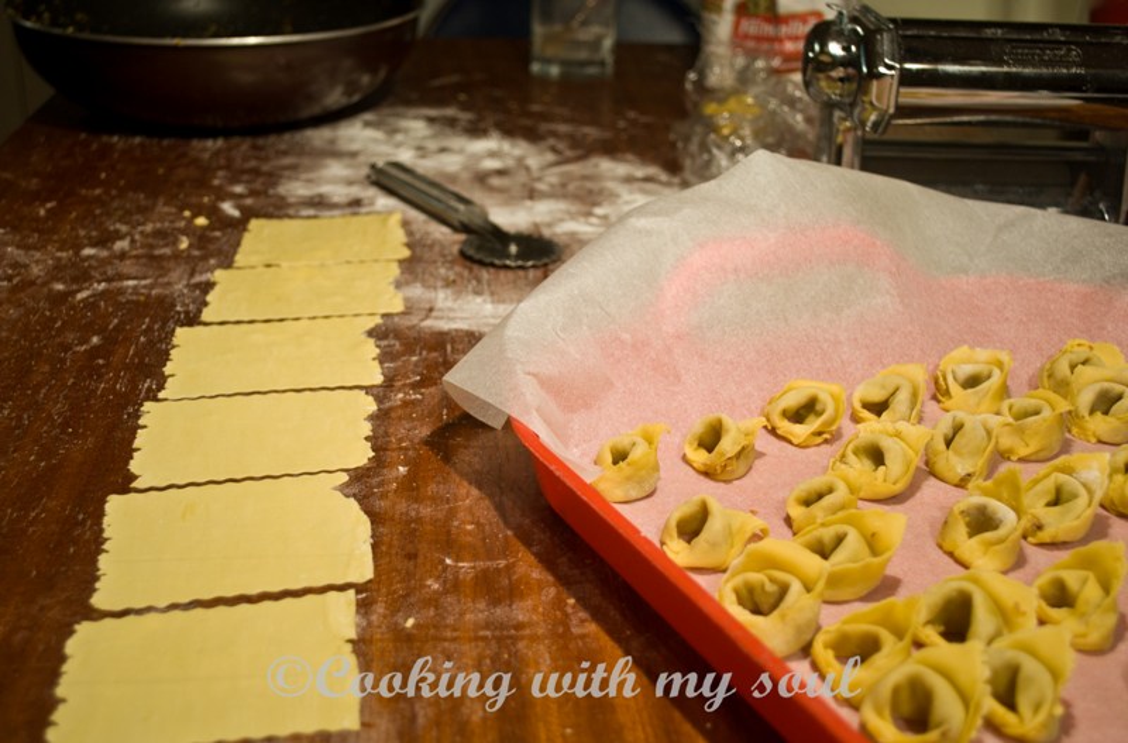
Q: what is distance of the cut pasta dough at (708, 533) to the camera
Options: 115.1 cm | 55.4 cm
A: 55.4 cm
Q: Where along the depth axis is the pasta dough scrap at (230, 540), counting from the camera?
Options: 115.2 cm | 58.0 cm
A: 58.0 cm
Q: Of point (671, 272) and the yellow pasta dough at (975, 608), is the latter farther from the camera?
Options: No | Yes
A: No
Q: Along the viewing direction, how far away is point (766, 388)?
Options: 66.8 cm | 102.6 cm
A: 66.8 cm
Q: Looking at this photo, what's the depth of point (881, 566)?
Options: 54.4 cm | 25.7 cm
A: 54.4 cm
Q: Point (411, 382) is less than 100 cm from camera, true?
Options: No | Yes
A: Yes
